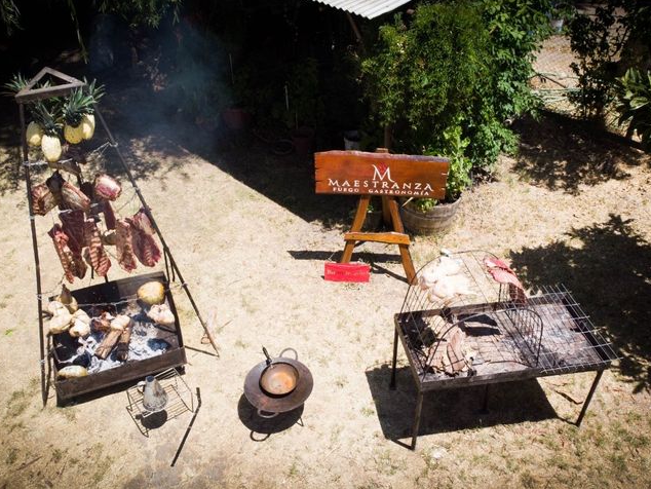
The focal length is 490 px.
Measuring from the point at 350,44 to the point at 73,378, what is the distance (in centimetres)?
919

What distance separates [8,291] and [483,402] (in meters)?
7.43

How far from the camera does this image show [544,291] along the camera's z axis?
307 inches

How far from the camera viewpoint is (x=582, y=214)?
9495 millimetres

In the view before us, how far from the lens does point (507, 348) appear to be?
555 centimetres

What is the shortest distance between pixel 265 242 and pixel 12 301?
13.5 feet

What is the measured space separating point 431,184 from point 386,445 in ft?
11.6

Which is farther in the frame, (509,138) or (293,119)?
(293,119)

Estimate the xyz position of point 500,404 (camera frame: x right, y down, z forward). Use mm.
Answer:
(2214, 2020, 6153)

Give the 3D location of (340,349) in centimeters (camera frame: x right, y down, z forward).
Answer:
(21, 148, 684)

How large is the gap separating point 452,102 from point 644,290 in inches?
170

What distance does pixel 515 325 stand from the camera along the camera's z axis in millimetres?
5849

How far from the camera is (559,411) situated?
6.08 m

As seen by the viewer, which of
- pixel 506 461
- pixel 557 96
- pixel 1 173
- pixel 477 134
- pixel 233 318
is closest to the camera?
pixel 506 461

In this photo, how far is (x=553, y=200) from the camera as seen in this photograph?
9815mm

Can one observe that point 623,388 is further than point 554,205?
No

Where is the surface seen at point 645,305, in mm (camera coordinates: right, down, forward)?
(4925, 941, 7495)

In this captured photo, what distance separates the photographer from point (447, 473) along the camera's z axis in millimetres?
5433

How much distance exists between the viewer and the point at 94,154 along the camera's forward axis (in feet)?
38.6

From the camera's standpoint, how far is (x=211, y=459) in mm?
5579

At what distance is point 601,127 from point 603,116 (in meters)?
0.26

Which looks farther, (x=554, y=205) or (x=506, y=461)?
(x=554, y=205)

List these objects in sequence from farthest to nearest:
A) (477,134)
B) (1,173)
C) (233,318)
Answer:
(1,173) → (477,134) → (233,318)
